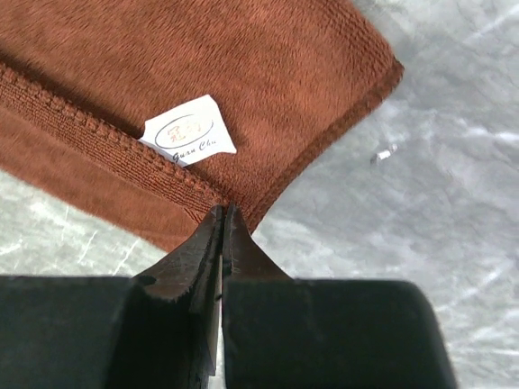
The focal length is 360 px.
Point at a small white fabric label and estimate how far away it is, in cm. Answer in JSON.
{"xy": [189, 132], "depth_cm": 14.6}
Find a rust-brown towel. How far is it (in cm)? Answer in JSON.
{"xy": [67, 50], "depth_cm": 13.5}
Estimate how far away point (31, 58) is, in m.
0.138
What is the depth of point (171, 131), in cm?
14.7
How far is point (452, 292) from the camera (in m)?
0.193
